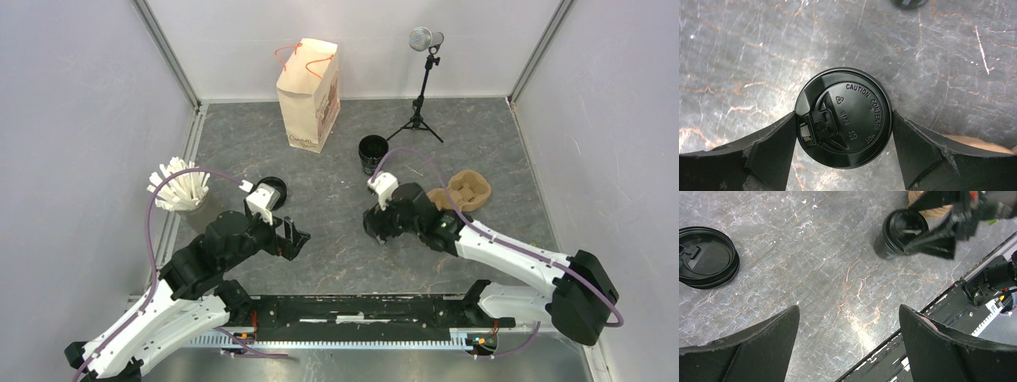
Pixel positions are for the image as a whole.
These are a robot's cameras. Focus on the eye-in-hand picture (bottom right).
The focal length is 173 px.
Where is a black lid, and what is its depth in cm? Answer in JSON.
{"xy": [707, 256], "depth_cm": 27.1}
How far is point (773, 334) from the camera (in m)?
0.098
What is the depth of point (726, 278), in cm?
27.9
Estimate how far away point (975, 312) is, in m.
0.436
